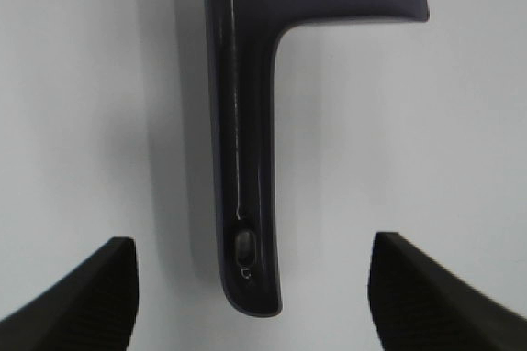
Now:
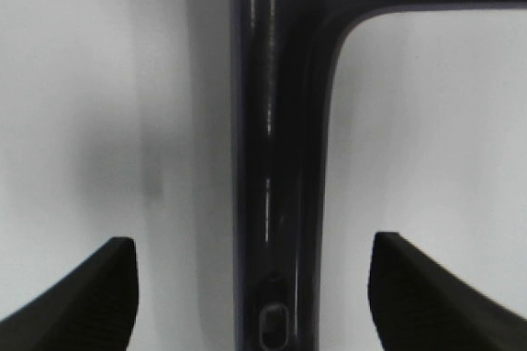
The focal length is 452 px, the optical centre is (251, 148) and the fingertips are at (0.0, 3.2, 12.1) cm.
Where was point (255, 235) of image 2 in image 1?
[229, 185]
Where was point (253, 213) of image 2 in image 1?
[227, 170]
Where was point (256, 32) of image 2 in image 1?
[223, 41]
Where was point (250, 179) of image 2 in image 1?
[223, 141]
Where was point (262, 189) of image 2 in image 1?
[232, 148]
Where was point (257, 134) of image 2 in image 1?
[225, 108]
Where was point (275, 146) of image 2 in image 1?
[238, 116]
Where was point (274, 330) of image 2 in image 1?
[246, 253]
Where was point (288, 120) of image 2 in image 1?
[245, 97]
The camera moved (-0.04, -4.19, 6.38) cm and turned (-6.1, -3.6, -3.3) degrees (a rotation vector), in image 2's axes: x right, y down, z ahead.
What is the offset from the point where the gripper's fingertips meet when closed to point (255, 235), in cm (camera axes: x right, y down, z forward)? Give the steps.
Match in image 1: (229, 185)
Lens distortion: small
With the camera's turn undone = (229, 185) rotated by (6.1, 3.6, 3.3) degrees = (257, 136)
Parallax in y = 136 - 235 = -99 px
Pixels from centre = 136 - 148 = -12 px
Depth = (focal length * move down - pixels from centre * move ahead) / parallax = (452 * (-4.19) - (-12) * 6.38) / (-99) = (-1893.88 - (-76.56)) / (-99) = -1817.32 / (-99) = 18.4 cm
Right of the camera = (x - centre x) * depth / focal length = (255 - 251) * 18.4 / 452 = 0.2 cm
Down from the camera = (y - centre y) * depth / focal length = (235 - 148) * 18.4 / 452 = 3.5 cm
Offset = (right, down, depth) - fingertips = (0.2, 3.5, 18.4) - (0.0, 3.2, 12.1) = (0.2, 0.3, 6.3) cm
Between the fingers? no
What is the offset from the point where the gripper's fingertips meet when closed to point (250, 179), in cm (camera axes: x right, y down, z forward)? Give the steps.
Match in image 1: (223, 141)
Lens distortion: small
With the camera's turn undone = (223, 141) rotated by (6.1, 3.6, 3.3) degrees = (253, 92)
Parallax in y = 92 - 179 = -87 px
Pixels from centre = 92 - 148 = -56 px
Depth = (focal length * move down - pixels from centre * move ahead) / parallax = (452 * (-4.19) - (-56) * 6.38) / (-87) = (-1893.88 - (-357.28)) / (-87) = -1536.6 / (-87) = 17.7 cm
Right of the camera = (x - centre x) * depth / focal length = (250 - 251) * 17.7 / 452 = 0.0 cm
Down from the camera = (y - centre y) * depth / focal length = (179 - 148) * 17.7 / 452 = 1.2 cm
Offset = (right, down, depth) - fingertips = (0.0, 1.2, 17.7) - (0.0, 3.2, 12.1) = (0.0, -2.0, 5.6) cm
Between the fingers? no
